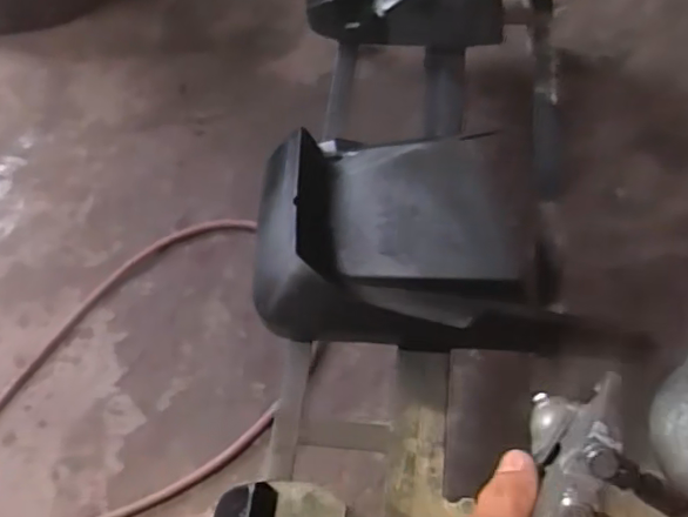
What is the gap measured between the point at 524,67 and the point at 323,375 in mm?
707

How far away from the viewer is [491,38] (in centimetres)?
77.8

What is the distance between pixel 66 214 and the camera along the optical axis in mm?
1203

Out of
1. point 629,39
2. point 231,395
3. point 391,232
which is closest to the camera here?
point 391,232

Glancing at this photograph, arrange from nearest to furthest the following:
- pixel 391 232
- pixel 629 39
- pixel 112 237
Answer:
1. pixel 391 232
2. pixel 112 237
3. pixel 629 39

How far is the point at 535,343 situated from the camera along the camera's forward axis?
0.610 m

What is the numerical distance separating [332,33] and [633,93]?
0.657m

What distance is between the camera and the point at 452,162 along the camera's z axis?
0.637m

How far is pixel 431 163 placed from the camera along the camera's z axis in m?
0.650

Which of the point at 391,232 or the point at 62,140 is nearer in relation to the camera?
the point at 391,232

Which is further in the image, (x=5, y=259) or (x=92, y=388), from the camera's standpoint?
(x=5, y=259)

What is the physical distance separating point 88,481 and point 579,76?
41.82 inches

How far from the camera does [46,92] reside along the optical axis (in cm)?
133.2

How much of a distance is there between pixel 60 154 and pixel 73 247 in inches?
7.75

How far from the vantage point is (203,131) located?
4.054ft

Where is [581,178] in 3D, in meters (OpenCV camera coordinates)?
(0.396, -0.134, 1.117)

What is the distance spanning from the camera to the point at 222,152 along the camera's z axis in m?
1.205

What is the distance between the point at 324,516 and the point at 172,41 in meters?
1.081

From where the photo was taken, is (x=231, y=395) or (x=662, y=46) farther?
(x=662, y=46)

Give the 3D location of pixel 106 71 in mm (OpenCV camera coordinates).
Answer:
(-471, -371, 1327)

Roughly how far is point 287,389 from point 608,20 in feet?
3.038

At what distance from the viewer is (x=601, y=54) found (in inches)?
49.31

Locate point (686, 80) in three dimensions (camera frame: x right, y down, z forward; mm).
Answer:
(611, -318, 1197)
